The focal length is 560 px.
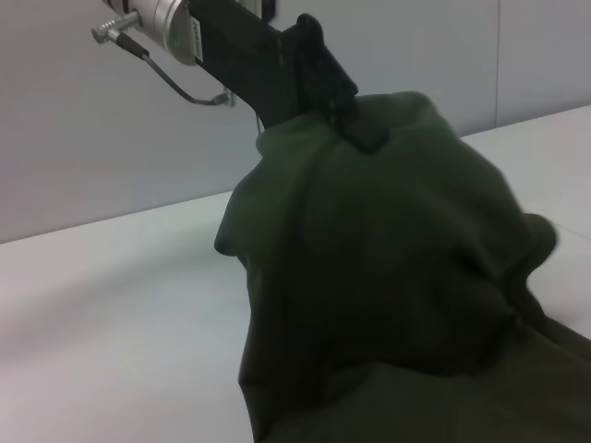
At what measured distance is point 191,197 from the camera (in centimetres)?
75.3

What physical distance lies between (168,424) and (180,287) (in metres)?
0.18

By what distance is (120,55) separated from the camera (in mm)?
656

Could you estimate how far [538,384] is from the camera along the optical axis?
0.35 m

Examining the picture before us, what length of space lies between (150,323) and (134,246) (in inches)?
6.90

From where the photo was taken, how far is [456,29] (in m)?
0.81

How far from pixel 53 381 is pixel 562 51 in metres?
0.85

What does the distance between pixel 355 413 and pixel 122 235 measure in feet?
1.36

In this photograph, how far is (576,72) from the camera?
917 millimetres

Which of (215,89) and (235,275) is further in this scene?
(215,89)

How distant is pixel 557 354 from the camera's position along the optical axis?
1.200ft

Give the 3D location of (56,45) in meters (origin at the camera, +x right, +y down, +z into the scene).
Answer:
(-0.272, -0.197, 0.629)

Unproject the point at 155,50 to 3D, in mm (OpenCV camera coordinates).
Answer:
(-172, -204, 666)

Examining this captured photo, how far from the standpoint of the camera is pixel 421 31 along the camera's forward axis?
2.578 ft

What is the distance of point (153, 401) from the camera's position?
0.38m

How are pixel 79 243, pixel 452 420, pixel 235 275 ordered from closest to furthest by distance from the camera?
pixel 452 420 → pixel 235 275 → pixel 79 243

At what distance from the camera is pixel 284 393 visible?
1.150 ft

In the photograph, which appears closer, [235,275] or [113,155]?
[235,275]

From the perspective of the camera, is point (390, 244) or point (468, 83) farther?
point (468, 83)

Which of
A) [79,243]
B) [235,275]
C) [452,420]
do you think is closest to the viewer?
[452,420]

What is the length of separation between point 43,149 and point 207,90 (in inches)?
8.08

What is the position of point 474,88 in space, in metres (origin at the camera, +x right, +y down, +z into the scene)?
(0.263, -0.205, 0.857)

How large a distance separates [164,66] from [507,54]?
51.2 centimetres
